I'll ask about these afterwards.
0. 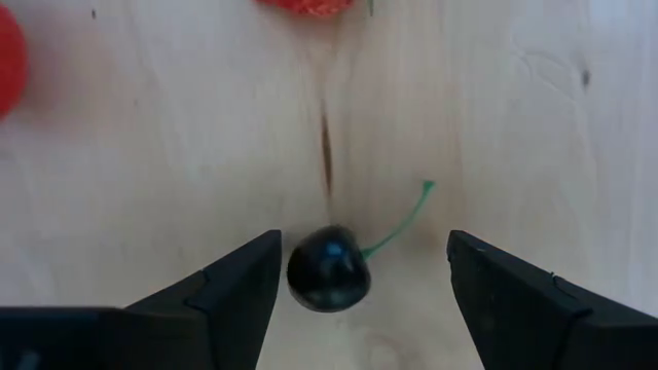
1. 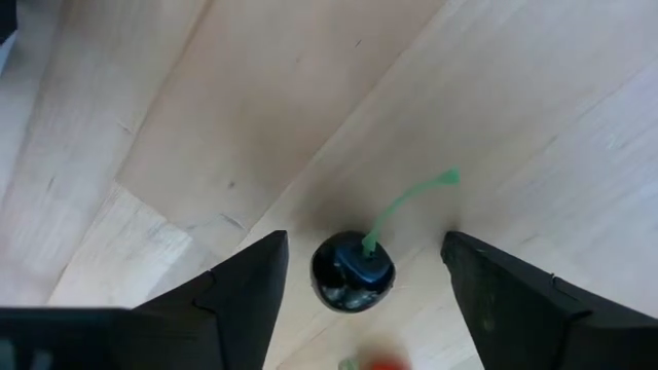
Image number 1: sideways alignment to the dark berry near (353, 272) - 0.004m left
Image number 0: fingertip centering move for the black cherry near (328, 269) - 0.011m left, then 0.003m down
